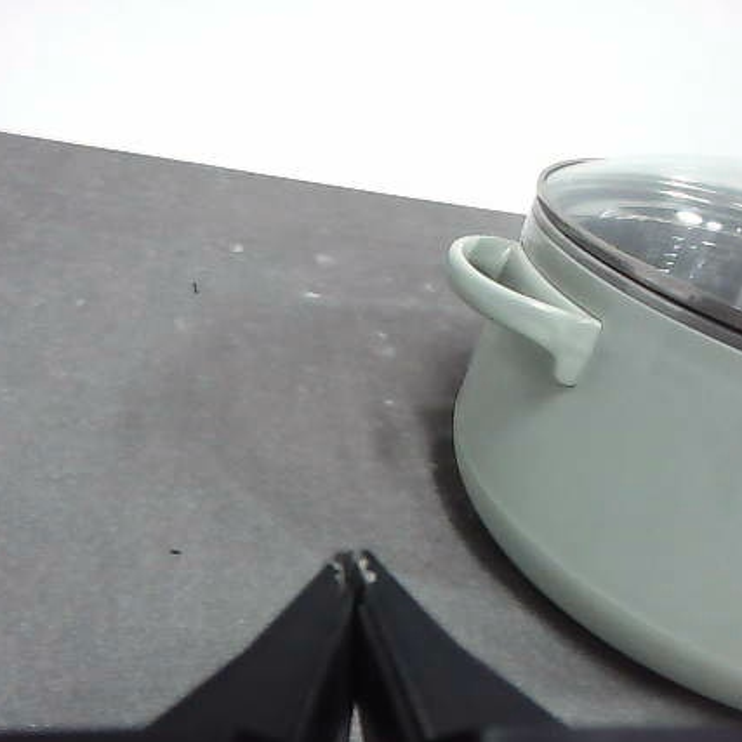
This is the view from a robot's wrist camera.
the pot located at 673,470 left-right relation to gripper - right
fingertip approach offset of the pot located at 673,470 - 11.0 cm
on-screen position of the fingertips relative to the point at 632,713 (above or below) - above
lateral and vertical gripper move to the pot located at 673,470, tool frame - right by 10.0 cm, then down by 3.0 cm
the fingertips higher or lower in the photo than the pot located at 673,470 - lower
